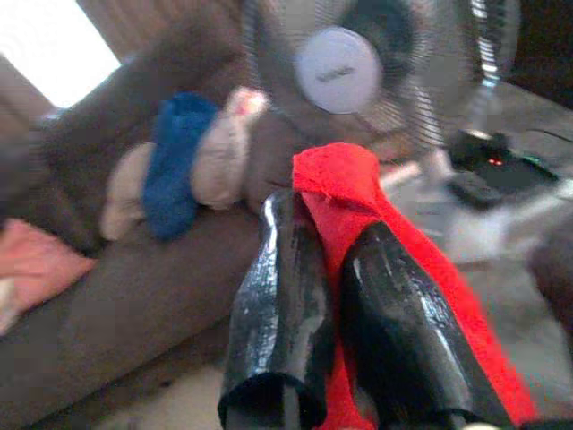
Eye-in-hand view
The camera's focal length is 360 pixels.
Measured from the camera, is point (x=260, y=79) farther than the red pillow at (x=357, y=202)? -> yes
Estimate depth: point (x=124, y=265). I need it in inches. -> 39.6 inches from the camera.
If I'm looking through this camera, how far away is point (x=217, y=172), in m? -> Close to 0.939 metres.
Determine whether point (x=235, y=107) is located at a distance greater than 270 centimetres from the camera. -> no
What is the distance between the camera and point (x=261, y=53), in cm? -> Maybe 55.5 centimetres.
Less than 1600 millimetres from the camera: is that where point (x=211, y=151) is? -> yes
